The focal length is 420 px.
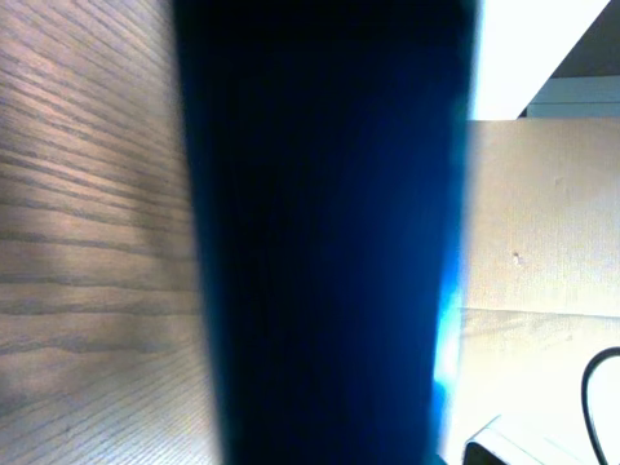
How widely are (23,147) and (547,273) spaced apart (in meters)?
0.952

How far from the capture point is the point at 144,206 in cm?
23.2

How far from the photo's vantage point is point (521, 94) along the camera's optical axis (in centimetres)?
76.2

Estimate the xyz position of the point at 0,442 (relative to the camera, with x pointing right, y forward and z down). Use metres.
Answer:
(-0.110, 0.157, 0.075)

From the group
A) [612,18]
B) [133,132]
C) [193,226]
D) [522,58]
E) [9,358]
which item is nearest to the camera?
[9,358]

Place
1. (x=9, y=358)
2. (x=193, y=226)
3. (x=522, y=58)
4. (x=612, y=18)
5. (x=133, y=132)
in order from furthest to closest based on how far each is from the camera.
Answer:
(x=612, y=18), (x=522, y=58), (x=193, y=226), (x=133, y=132), (x=9, y=358)

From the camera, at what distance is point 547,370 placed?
2.859 ft

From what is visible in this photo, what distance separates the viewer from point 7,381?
0.158 metres

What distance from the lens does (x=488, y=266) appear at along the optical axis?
90.4 cm

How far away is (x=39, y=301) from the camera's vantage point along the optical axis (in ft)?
0.558

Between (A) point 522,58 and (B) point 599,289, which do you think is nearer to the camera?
(A) point 522,58

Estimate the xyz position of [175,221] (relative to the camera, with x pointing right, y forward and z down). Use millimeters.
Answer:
(-82, 263, -7)

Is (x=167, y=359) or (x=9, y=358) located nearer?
(x=9, y=358)

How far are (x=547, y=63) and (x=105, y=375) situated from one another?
0.724 meters

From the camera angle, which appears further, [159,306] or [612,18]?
[612,18]

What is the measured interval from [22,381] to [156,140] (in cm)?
13.5

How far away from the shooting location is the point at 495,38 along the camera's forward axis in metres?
0.572

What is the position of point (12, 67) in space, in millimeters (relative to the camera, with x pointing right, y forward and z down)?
(-105, 155, -58)

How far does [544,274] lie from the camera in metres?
0.875

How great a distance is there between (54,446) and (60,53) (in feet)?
0.528

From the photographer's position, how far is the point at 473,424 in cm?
90.5

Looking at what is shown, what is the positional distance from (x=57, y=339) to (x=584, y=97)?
111.4cm

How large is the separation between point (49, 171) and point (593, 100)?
110.9cm
